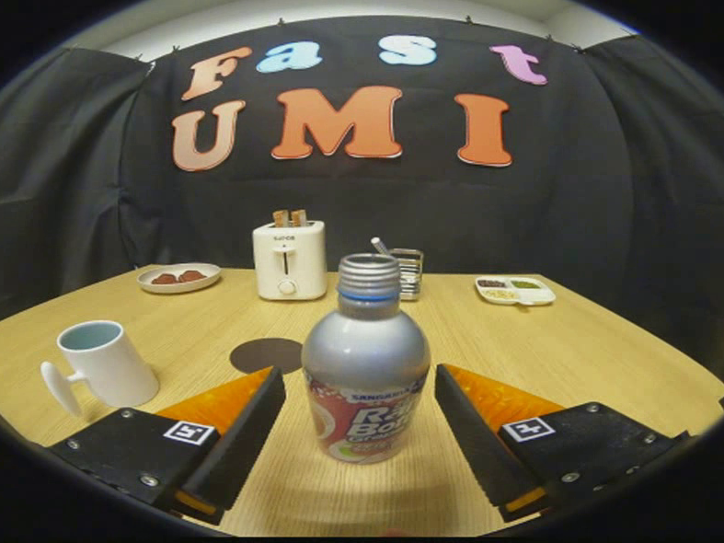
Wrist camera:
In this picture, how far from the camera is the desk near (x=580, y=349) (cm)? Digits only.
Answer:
35.1
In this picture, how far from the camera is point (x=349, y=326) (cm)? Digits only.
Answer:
14.5
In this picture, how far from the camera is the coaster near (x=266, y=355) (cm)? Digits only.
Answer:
36.9
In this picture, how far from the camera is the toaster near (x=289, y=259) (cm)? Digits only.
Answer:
55.9
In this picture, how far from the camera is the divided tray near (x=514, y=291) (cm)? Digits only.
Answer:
59.6
